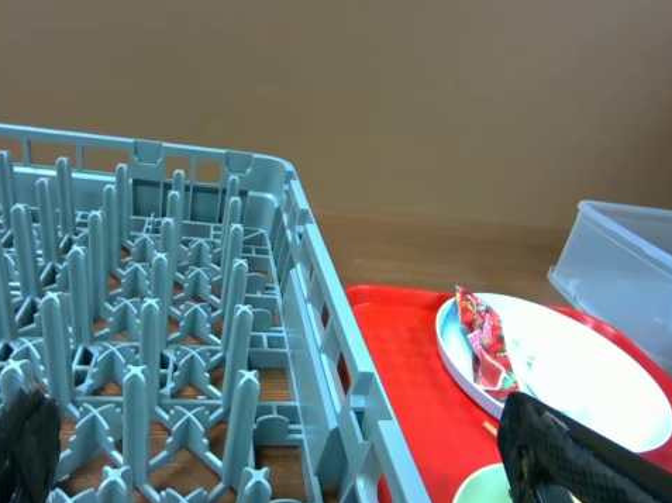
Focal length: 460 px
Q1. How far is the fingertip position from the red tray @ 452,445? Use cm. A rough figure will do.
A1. about 27 centimetres

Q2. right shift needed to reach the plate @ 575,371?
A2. yes

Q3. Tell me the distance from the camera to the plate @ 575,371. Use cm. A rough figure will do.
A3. about 40 centimetres

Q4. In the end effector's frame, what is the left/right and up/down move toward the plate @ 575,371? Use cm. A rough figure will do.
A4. right: 26 centimetres and down: 20 centimetres

